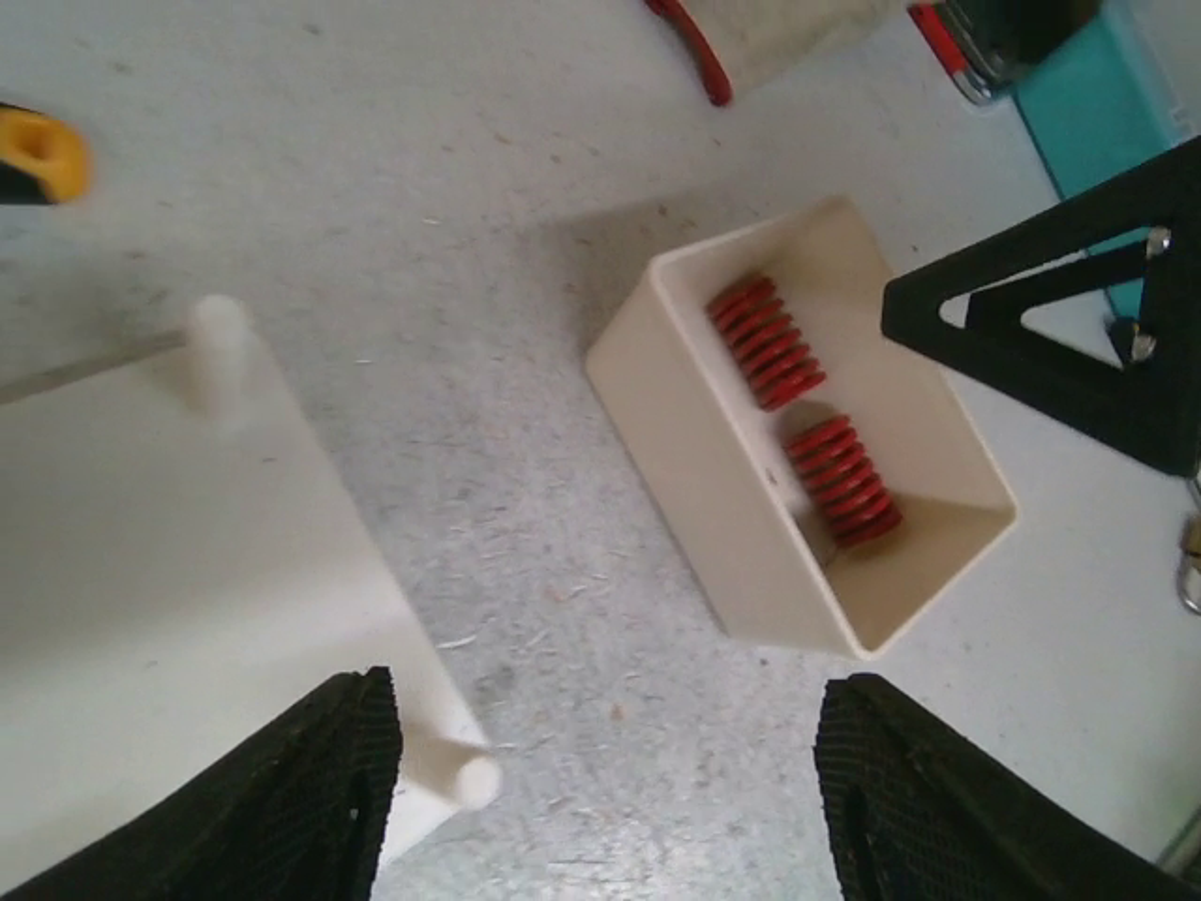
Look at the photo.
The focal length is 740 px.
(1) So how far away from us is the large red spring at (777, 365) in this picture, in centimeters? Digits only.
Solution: 30.7
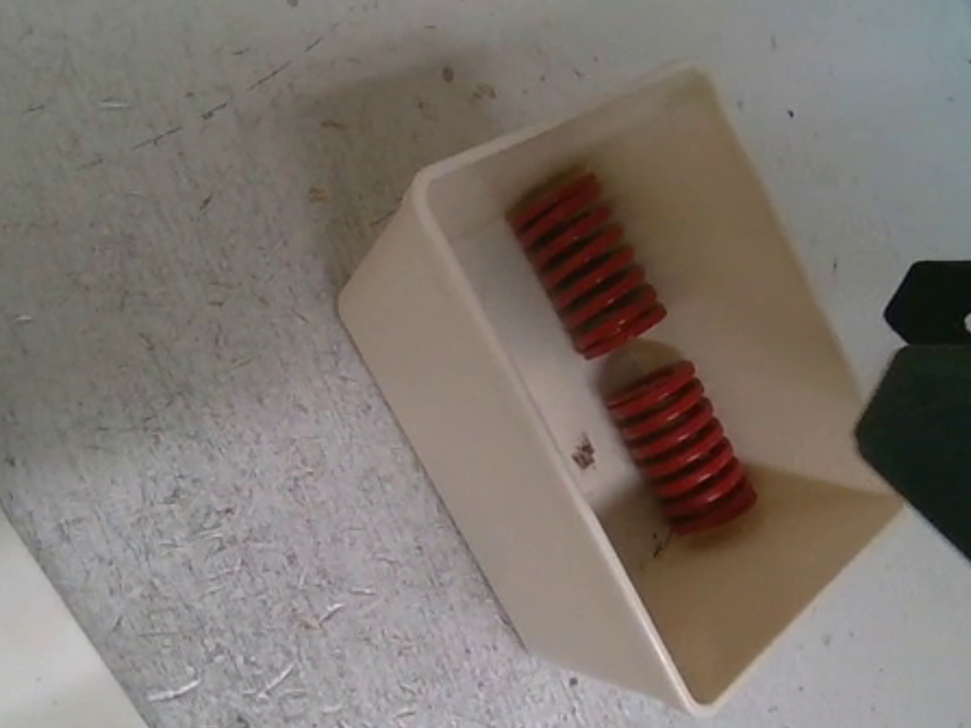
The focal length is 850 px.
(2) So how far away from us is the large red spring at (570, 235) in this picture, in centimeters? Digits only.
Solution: 26.1
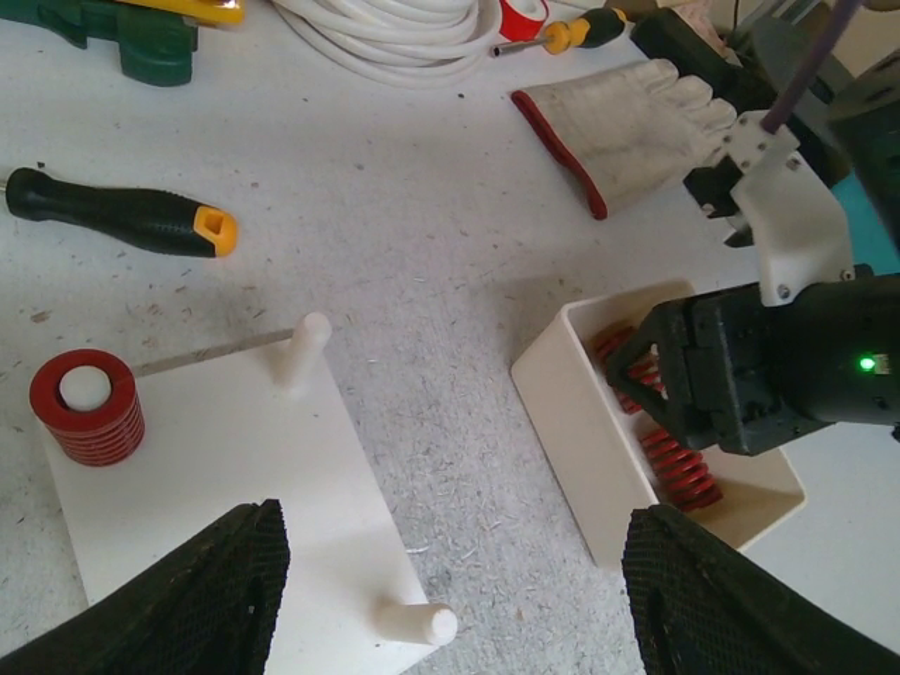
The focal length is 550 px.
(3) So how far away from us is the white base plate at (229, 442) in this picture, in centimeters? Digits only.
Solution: 24.1
